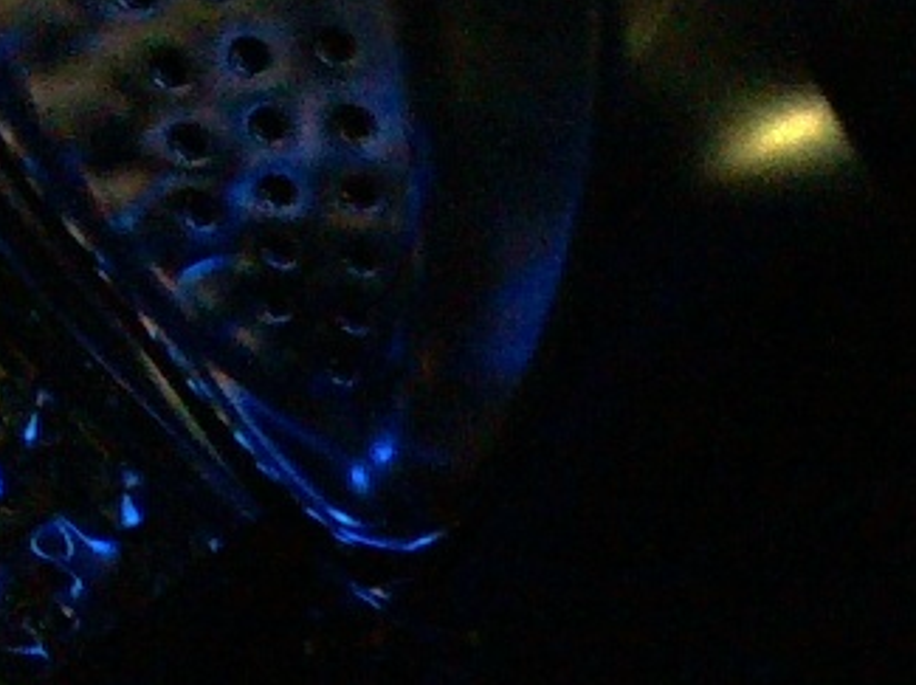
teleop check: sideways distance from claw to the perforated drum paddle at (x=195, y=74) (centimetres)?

My estimate is 10.0 cm to the left.

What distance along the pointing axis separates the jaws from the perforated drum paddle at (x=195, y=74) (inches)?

Roughly 6.2 in ahead of the tips.

